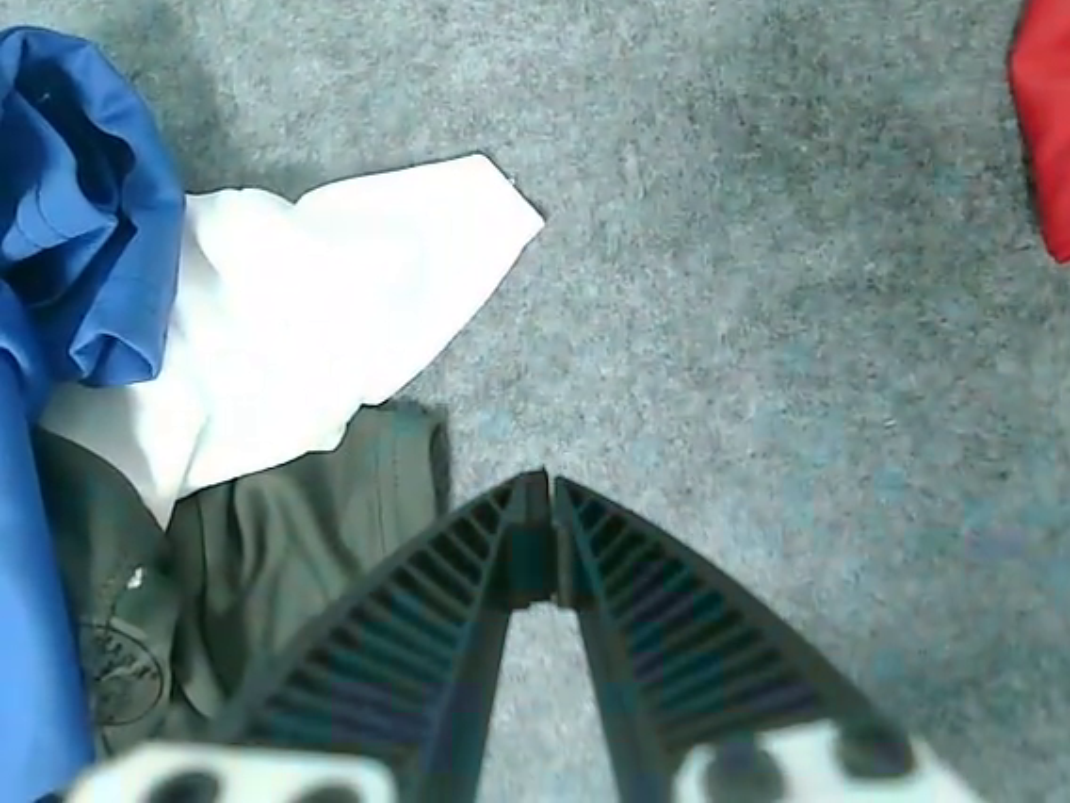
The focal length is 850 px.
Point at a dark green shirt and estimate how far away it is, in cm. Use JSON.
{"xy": [245, 557], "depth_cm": 25.8}
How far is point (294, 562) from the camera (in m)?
0.261
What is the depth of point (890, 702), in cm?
26.0
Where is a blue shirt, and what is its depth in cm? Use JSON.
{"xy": [76, 183], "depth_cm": 22.5}
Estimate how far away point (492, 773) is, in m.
0.273
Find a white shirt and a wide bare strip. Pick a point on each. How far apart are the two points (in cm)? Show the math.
White shirt: pixel (319, 325), depth ≈ 25.6 cm
Wide bare strip: pixel (792, 278), depth ≈ 25.9 cm
Difference across the image ≈ 14.4 cm
Depth difference = 25.9 - 25.6 = 0.3 cm
Straight-line distance = sqrt(difference across the image^2 + depth difference^2) = sqrt(14.4^2 + 0.3^2) = 14.4 cm
